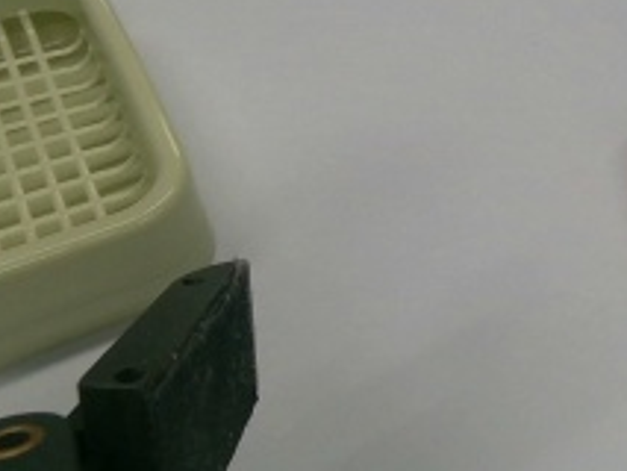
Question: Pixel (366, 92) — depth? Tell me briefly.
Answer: It's roughly 0.230 meters from the lens.

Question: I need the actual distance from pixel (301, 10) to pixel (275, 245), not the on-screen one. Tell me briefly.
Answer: Best guess: 0.117 meters.

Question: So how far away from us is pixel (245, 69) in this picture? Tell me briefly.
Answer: I'd say 0.239 meters.

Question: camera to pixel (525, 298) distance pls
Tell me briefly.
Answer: Looks like 0.175 meters.

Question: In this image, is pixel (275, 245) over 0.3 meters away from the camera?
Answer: nope

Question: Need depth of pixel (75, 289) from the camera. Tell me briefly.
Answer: 0.160 meters from the camera.

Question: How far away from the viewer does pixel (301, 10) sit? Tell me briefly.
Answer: I'd say 0.261 meters.

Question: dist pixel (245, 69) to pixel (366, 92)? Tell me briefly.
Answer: I'd say 0.045 meters.

